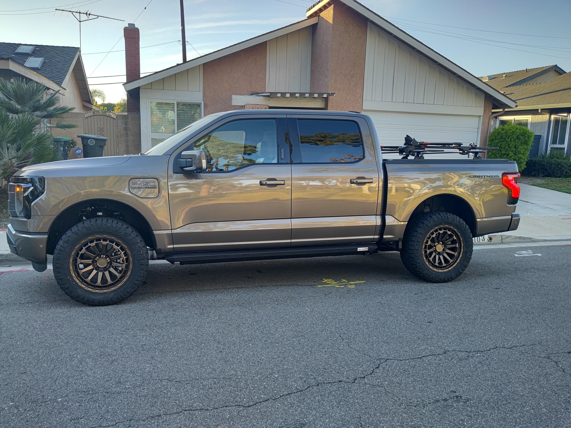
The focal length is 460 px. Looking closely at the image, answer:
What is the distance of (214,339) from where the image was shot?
13.2 feet

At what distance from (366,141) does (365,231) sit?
1.10 metres

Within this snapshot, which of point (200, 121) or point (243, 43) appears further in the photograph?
point (243, 43)

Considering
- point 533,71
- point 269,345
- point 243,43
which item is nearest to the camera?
point 269,345

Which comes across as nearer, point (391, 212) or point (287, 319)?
point (287, 319)

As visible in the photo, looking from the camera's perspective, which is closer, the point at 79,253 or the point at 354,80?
the point at 79,253

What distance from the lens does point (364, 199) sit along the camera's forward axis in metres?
5.48

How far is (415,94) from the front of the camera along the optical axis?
1488 cm

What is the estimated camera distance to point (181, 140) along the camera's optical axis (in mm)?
5020

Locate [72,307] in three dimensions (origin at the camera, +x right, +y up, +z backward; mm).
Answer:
(-2212, -968, -4781)

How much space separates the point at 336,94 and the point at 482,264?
8.41m

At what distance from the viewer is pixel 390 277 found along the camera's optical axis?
6117mm

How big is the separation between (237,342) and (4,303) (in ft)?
8.82

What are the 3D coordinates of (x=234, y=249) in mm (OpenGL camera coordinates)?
(-572, -403, -5184)

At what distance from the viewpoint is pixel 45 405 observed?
116 inches

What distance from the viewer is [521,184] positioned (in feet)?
52.5

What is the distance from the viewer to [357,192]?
5.44 meters

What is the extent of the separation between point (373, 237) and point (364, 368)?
2.38 meters

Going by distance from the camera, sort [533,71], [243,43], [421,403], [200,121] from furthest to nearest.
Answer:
[533,71] → [243,43] → [200,121] → [421,403]

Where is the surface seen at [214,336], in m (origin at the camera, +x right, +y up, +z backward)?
(-0.62, -1.08, -4.06)

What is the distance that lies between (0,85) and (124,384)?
31.6ft

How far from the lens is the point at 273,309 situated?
478 cm

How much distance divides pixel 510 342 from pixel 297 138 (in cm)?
303
